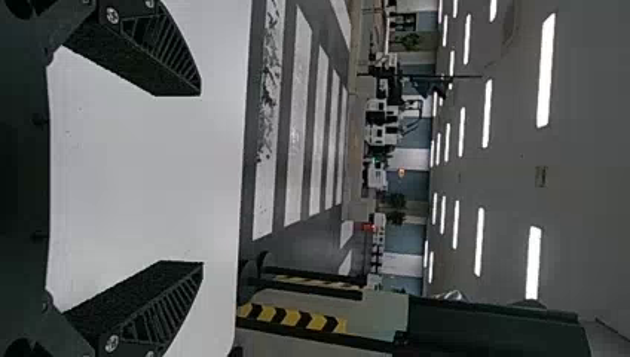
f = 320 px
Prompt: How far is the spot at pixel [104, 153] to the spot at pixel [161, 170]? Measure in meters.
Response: 0.096 m.

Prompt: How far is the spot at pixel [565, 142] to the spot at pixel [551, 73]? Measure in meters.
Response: 0.895 m.

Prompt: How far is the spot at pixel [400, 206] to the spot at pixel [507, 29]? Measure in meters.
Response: 9.952 m.

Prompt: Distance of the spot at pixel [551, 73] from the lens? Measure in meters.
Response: 3.584 m.

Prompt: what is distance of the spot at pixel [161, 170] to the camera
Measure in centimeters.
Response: 46.2 cm.

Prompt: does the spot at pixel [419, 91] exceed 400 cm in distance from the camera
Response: Yes.

